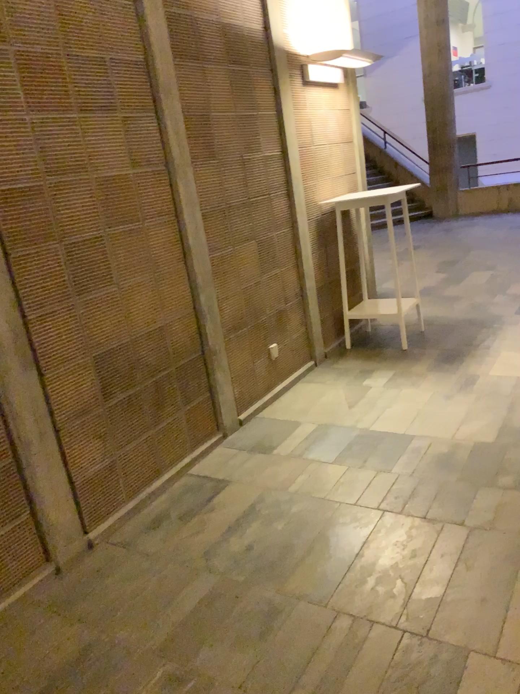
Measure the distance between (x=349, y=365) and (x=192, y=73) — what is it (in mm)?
2240

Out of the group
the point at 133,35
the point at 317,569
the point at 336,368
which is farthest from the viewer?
the point at 336,368

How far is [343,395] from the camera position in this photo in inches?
147

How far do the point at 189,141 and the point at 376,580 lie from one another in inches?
93.0

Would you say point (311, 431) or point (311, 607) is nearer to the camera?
point (311, 607)

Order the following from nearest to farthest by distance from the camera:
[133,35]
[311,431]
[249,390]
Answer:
[133,35] < [311,431] < [249,390]

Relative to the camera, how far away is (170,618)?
207 cm

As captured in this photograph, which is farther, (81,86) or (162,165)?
(162,165)

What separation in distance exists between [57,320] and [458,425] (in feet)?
6.89

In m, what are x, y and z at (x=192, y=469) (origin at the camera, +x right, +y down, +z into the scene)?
(-0.36, 0.70, 3.12)

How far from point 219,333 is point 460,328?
2.28 metres

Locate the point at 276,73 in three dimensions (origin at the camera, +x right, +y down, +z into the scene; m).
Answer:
(0.12, -1.79, 3.88)

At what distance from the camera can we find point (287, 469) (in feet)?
9.73

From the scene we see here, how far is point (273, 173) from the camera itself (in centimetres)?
390

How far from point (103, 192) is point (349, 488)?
1.77 metres

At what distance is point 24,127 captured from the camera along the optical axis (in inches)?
89.1

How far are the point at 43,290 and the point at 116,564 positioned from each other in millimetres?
1180

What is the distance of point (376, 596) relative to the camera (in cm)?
201

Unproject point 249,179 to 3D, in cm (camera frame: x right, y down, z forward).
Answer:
(-6, -102, 365)

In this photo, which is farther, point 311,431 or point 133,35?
point 311,431

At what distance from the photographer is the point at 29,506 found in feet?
7.62

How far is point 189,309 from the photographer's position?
319cm

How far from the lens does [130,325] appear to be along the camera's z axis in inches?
110
